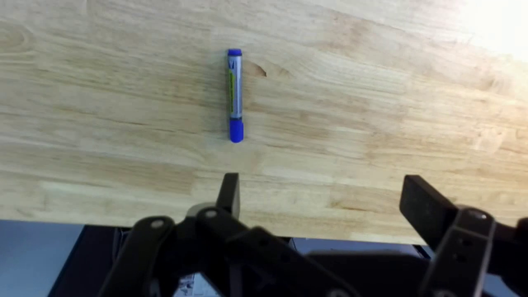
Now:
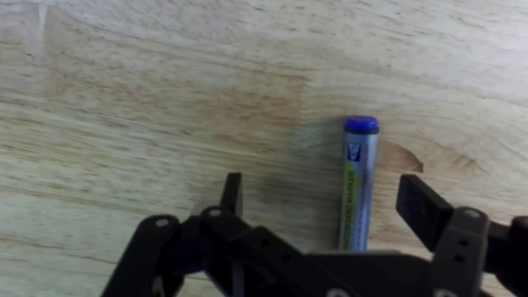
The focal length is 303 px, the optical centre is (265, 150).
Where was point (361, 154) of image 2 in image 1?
[234, 65]
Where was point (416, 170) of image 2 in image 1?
[263, 74]
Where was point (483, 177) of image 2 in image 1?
[293, 79]
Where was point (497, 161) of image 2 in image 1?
[298, 71]
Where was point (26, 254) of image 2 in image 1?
[74, 117]
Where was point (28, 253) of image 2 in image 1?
[75, 116]
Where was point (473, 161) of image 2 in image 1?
[288, 71]
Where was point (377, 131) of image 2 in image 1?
[241, 55]
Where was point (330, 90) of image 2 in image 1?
[221, 36]
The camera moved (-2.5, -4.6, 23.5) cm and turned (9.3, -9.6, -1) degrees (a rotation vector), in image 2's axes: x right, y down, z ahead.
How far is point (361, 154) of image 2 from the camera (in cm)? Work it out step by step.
Same point in image 1: (234, 65)
Lens distortion: small
With the camera's turn undone = (234, 65) rotated by (-9.3, 9.6, 1) degrees = (286, 116)
Parallax in x = 286 - 361 = -75 px
Pixels from centre = 286 - 265 = 21 px
Depth = (focal length * move right - pixels from centre * move ahead) / parallax = (303 * (-2.5) - 21 * 23.5) / (-75) = (-757.5 - 493.5) / (-75) = -1251 / (-75) = 16.7 cm
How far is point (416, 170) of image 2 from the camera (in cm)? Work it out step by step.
Same point in image 1: (263, 74)
Lens distortion: small
With the camera's turn undone = (263, 74) rotated by (-9.3, 9.6, 1) degrees = (315, 125)
Parallax in x = 315 - 416 = -101 px
Pixels from centre = 315 - 265 = 50 px
Depth = (focal length * move right - pixels from centre * move ahead) / parallax = (303 * (-2.5) - 50 * 23.5) / (-101) = (-757.5 - 1175) / (-101) = -1932.5 / (-101) = 19.1 cm
